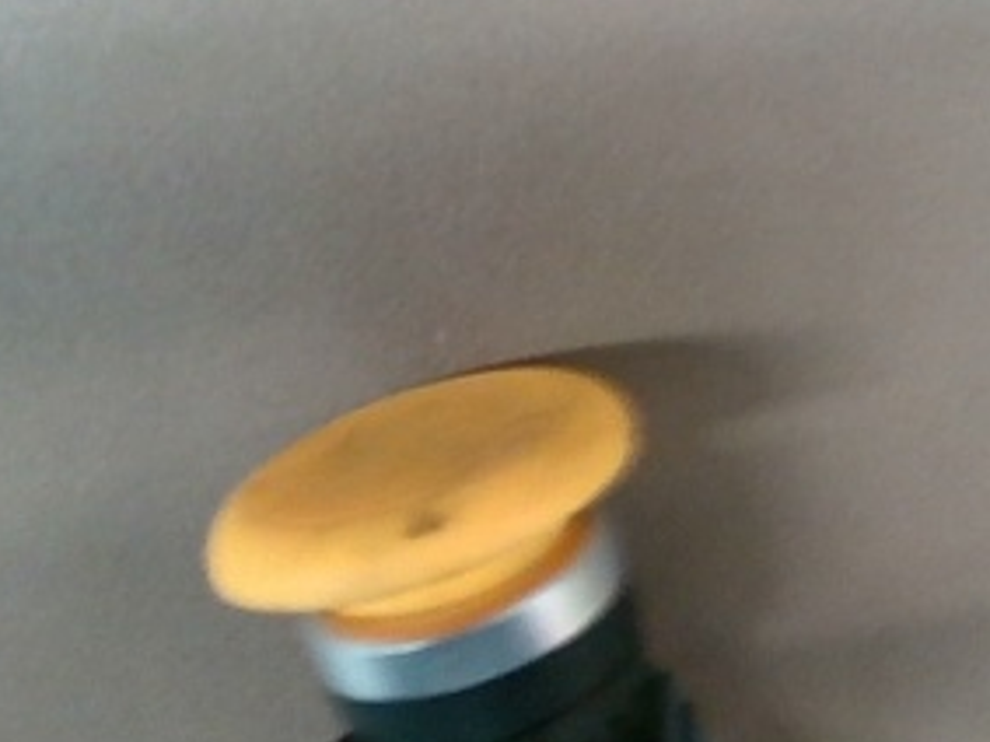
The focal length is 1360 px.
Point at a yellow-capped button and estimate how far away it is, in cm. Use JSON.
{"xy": [421, 488], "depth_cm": 11.4}
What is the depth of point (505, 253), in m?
0.134
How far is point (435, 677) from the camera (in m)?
0.113
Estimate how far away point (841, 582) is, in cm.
14.5
